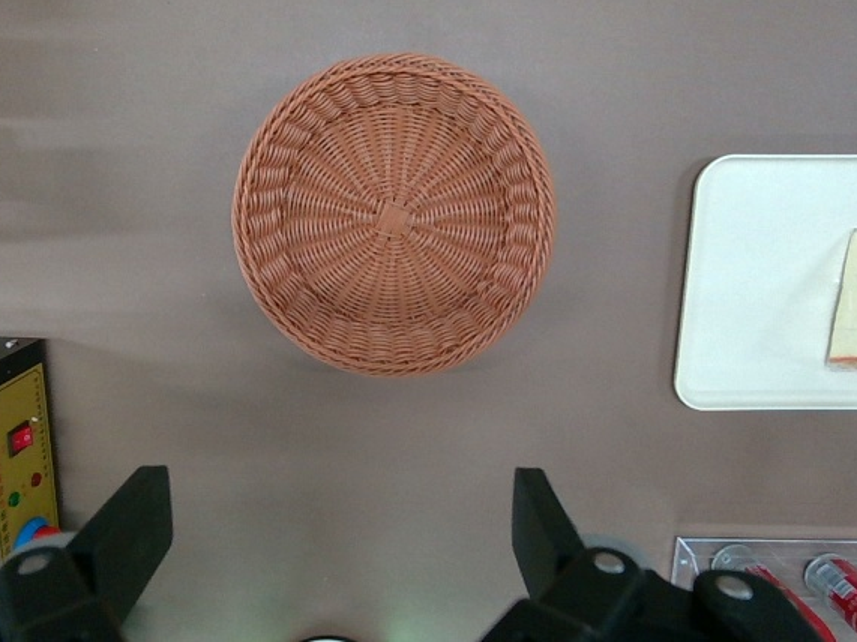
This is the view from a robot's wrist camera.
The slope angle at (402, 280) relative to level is 1°.
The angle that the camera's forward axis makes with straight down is 16°.
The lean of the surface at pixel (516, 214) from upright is 37°.
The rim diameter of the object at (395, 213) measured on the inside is 0.274 metres.
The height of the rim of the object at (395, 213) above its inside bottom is 0.044 metres.
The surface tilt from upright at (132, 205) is 90°.
